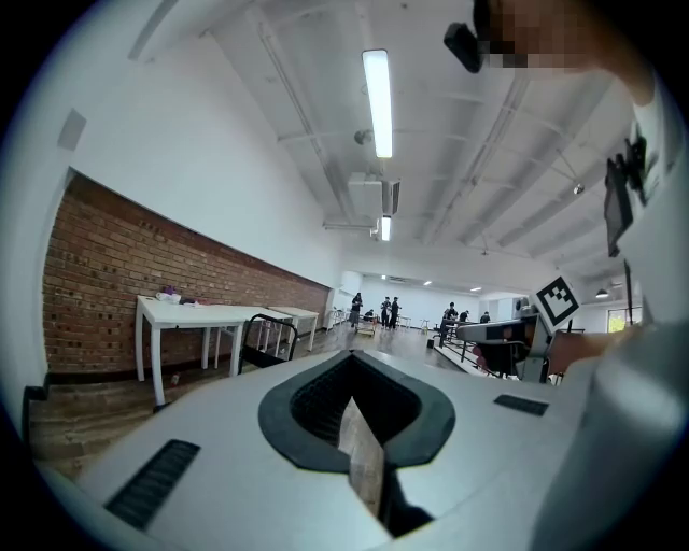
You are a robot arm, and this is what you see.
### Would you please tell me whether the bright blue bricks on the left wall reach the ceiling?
The bricks are reddish-brown, not blue, and they don't reach the ceiling.

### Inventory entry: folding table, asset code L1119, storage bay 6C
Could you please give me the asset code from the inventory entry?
L1119

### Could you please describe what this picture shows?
It is a wide-angle view over a gripper into a large white-ceilinged room with tables along one side and several people standing in the background.

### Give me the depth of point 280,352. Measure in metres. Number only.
2.5

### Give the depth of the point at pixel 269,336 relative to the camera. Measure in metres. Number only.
2.5

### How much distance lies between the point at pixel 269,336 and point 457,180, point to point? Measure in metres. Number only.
4.2

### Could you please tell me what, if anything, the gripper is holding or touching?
A flat, pointed, greyish-brown piece sits between the gripper's dark jaws.

